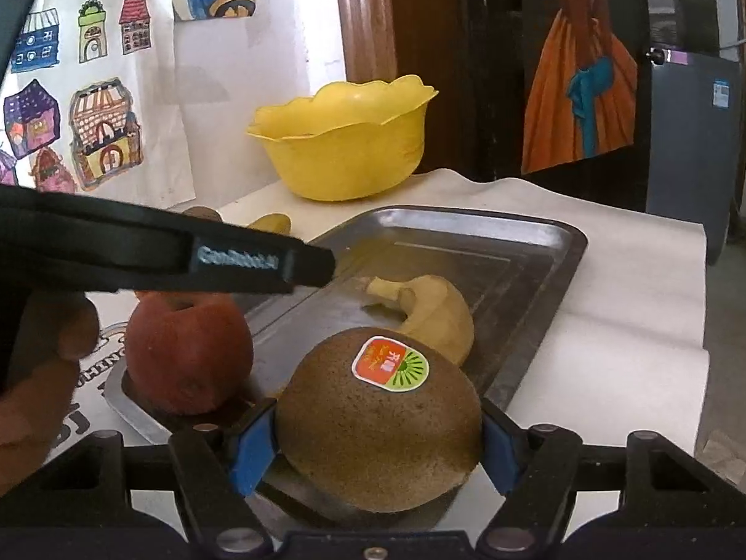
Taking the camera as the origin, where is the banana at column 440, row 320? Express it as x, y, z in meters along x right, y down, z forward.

(0.031, 0.012, 0.217)

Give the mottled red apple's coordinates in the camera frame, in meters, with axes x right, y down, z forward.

(-0.085, 0.022, 0.195)

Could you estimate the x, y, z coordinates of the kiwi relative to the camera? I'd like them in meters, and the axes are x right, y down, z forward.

(0.003, 0.037, 0.107)

